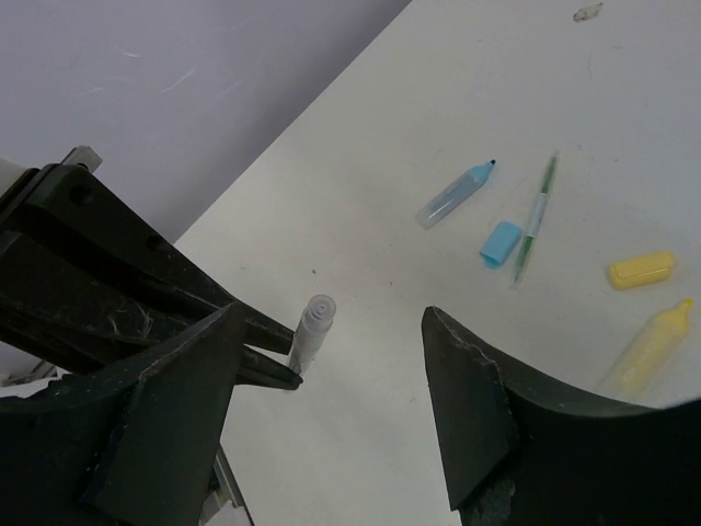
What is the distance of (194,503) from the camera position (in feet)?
0.341

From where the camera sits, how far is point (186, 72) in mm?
590

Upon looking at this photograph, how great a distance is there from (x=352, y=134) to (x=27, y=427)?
0.584 metres

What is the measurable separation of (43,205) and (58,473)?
127 mm

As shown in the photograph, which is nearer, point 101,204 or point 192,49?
point 101,204

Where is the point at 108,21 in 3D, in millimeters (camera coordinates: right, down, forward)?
(-291, -298, 509)

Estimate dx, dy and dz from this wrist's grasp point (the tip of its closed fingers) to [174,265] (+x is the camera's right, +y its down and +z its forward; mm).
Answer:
(-67, -18, 29)

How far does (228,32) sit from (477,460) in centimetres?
65.0

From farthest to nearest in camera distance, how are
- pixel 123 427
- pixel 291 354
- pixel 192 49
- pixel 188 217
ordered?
pixel 188 217 > pixel 192 49 > pixel 291 354 > pixel 123 427

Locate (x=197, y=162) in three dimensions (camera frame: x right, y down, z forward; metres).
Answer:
(-0.242, -0.168, 0.675)

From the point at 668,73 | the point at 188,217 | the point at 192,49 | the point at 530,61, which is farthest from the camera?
the point at 188,217

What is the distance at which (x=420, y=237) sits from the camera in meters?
0.474

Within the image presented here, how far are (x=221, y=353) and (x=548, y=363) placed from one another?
0.320 m

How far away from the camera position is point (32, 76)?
0.502 metres

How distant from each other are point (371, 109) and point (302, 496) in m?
0.486

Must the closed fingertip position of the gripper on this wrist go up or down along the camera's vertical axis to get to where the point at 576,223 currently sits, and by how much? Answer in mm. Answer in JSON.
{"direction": "up", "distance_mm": 60}

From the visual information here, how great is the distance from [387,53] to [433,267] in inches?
14.49

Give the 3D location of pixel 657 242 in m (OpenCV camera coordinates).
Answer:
(0.260, -0.023, 0.360)

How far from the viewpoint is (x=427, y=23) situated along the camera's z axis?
2.022 ft

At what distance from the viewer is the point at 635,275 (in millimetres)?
343

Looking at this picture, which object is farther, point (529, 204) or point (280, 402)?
point (280, 402)

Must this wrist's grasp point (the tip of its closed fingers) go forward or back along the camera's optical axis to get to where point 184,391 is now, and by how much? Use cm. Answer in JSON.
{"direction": "back", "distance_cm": 5.3}

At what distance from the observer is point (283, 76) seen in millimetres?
665

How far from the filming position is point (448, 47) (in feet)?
1.890

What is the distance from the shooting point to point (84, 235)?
0.160 meters

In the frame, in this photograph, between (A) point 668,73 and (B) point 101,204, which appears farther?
(A) point 668,73

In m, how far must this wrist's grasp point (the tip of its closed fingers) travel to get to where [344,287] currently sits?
0.345
